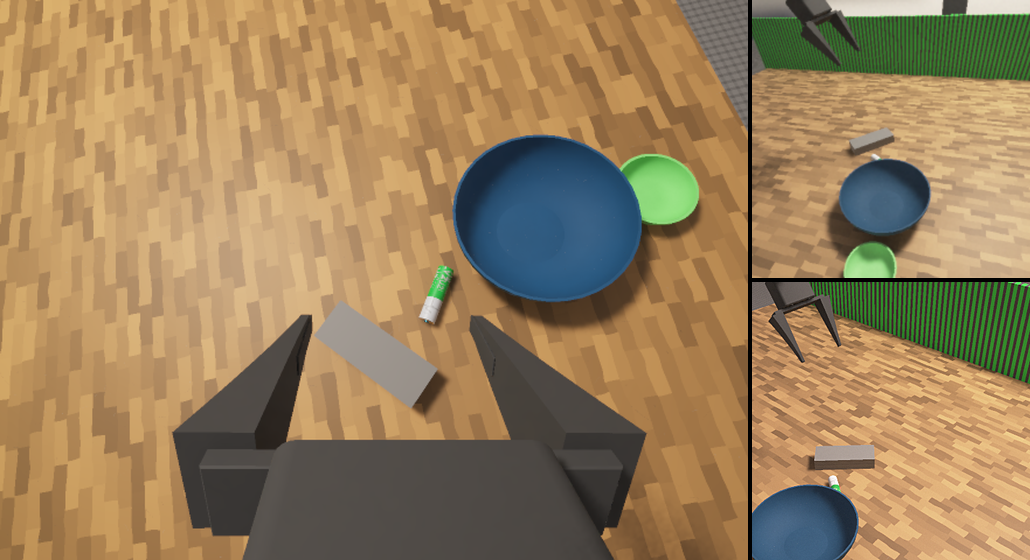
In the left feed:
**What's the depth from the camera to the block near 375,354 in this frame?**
42.2cm

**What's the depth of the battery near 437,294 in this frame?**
44.2cm

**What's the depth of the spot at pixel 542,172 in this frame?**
46.9cm

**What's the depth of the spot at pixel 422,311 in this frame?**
44.2cm

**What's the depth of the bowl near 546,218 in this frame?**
46.9cm

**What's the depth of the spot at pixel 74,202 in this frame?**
54.0cm

